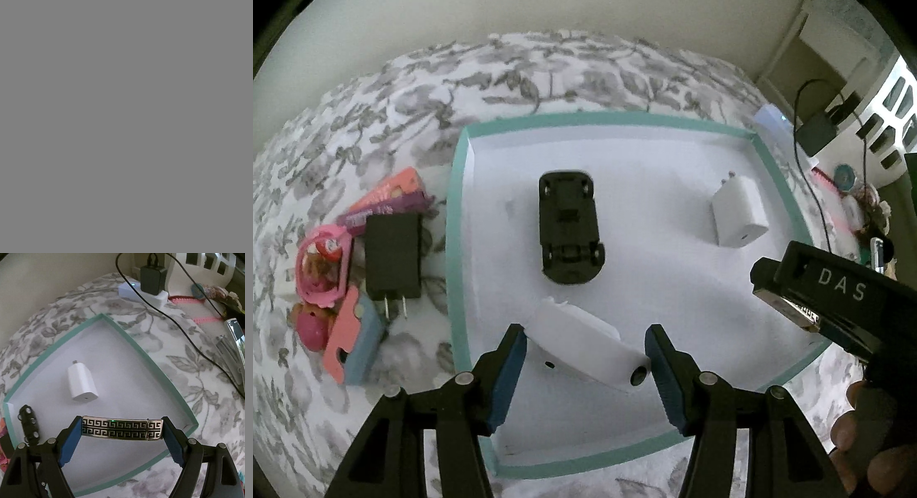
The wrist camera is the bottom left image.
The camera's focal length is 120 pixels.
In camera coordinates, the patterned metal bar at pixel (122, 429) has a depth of 9.8cm.
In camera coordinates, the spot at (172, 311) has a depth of 21.8cm.
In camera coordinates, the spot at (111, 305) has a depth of 23.8cm.
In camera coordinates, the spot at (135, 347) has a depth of 16.7cm.
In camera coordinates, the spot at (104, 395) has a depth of 16.5cm.
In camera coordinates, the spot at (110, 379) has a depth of 17.3cm.
